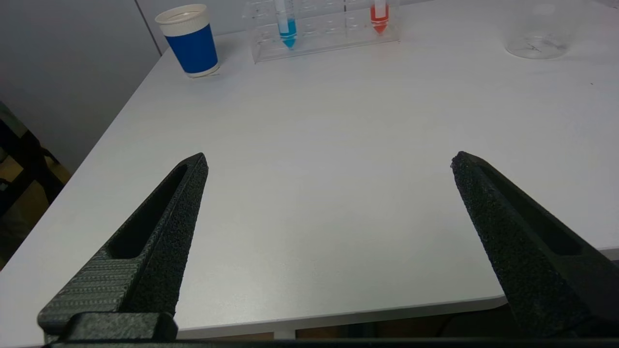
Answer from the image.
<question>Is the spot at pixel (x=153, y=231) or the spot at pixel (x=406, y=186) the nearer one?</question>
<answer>The spot at pixel (x=153, y=231)</answer>
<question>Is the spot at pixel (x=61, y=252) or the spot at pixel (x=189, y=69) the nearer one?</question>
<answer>The spot at pixel (x=61, y=252)</answer>
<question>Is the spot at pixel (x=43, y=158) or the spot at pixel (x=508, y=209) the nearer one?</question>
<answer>The spot at pixel (x=508, y=209)</answer>
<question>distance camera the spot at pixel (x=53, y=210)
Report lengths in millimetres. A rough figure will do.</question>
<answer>325 mm</answer>
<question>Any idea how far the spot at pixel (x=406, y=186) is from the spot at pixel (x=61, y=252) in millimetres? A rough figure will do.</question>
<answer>318 mm</answer>
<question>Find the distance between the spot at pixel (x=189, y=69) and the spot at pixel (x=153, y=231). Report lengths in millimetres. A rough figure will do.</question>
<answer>484 mm</answer>
